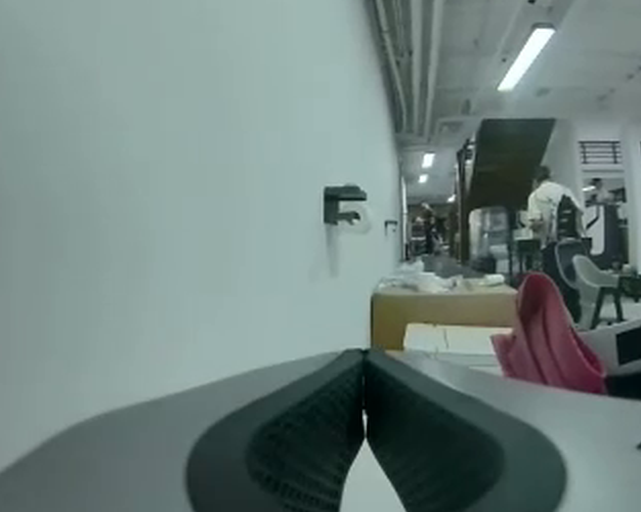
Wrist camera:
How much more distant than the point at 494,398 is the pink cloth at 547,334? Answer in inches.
3.3
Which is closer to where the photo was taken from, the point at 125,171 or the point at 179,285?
point at 125,171
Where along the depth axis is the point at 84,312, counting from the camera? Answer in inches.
8.5
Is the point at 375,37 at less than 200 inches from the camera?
yes
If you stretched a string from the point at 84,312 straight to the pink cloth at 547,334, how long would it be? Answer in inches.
12.6
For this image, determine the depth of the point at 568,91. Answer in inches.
109.9
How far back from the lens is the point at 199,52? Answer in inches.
12.2
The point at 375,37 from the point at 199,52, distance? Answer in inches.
86.3
